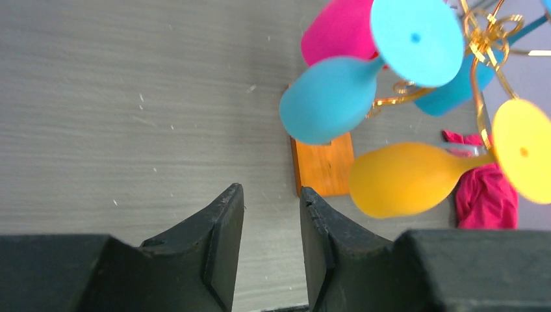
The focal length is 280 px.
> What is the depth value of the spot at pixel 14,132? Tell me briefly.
Looks like 37.1 centimetres.
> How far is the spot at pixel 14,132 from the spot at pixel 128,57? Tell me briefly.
About 18.6 centimetres, straight-line.
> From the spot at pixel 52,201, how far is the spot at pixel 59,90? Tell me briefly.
roughly 16.0 centimetres
